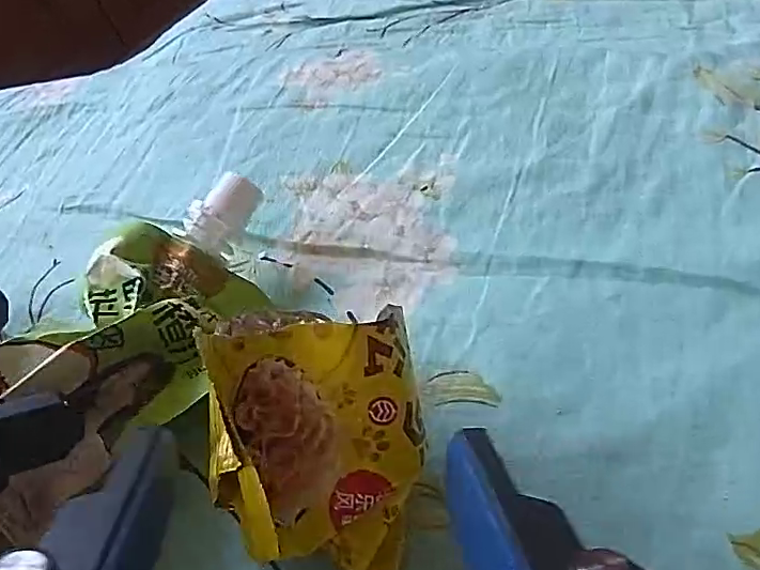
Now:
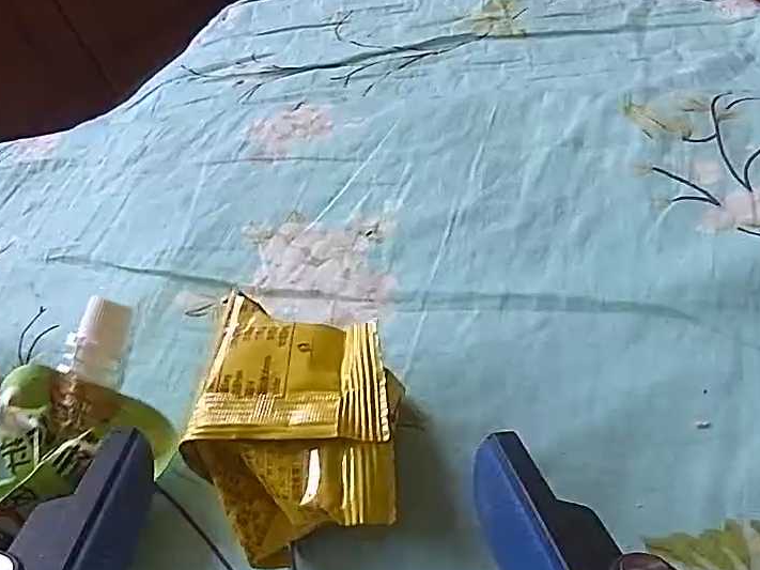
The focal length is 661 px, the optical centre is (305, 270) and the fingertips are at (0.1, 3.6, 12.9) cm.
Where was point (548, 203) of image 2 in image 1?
[619, 166]
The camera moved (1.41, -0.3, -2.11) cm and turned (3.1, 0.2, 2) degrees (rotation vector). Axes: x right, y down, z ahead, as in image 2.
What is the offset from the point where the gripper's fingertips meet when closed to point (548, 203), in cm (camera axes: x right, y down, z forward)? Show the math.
Match in image 1: (619, 166)
Lens distortion: too large to triangulate
Depth ≈ 20.8 cm
Right of the camera ≈ 8.1 cm
Down from the camera ≈ -2.2 cm
Offset = (right, down, depth) - fingertips = (8.1, -2.2, 20.8) - (0.1, 3.6, 12.9) = (8.0, -5.8, 7.9) cm
Would closing now pinch that exact spot? no
